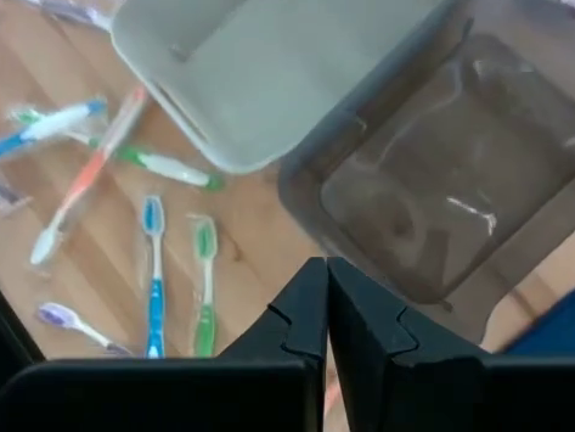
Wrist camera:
Project the centers of the purple-bristled toothbrush seen at (56, 314) and the green-bristled toothbrush seen at (204, 230) onto the image's horizontal axis. Which end of the resulting interval, right or left, comes from the green-bristled toothbrush seen at (204, 230)?

Right

Suppose someone pokes the purple-bristled toothbrush seen at (56, 314) so it slides right in the picture; does it go toward the centre or away from the centre of the frame?

Toward the centre

When handing tools across in bottom-to-top image order, which of the green-bristled toothbrush seen at (204, 230) or the purple-bristled toothbrush seen at (56, 314) passes over first?

The purple-bristled toothbrush

